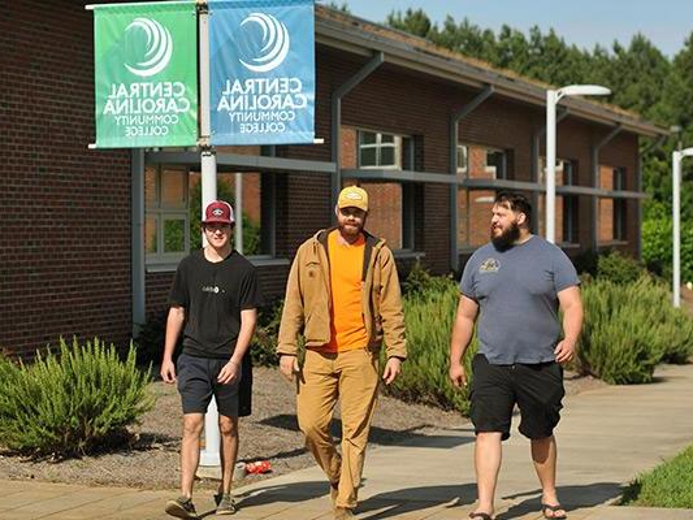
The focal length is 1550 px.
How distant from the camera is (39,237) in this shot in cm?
1781

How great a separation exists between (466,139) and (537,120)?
205 inches

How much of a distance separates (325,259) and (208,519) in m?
1.84

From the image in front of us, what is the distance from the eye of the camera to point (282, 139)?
12.2 metres

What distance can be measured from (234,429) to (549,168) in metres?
14.4

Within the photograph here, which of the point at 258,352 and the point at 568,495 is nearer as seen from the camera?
the point at 568,495

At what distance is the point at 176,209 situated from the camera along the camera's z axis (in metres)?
21.4

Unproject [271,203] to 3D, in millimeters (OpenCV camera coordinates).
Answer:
(-1190, -892, 24462)

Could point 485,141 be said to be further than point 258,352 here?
Yes

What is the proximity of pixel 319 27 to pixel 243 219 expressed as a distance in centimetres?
361

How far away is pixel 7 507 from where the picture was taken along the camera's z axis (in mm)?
10368

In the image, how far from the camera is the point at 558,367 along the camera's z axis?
30.9 ft

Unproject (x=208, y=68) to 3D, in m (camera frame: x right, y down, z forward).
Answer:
(-1.09, -1.51, 12.21)

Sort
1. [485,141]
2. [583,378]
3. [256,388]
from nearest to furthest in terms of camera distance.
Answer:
[256,388]
[583,378]
[485,141]

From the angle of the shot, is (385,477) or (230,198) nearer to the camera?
(385,477)

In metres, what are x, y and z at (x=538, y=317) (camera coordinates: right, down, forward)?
(1.16, 0.35, 9.32)

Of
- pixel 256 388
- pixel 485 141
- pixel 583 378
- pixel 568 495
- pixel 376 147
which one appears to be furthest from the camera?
pixel 485 141

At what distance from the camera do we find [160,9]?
12.3 m

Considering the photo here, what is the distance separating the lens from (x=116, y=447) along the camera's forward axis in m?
12.9

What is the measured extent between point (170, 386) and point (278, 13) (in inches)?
237

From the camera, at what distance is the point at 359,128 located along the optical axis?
27140 mm

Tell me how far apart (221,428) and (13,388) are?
323 centimetres

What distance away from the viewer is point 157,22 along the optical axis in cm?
1226
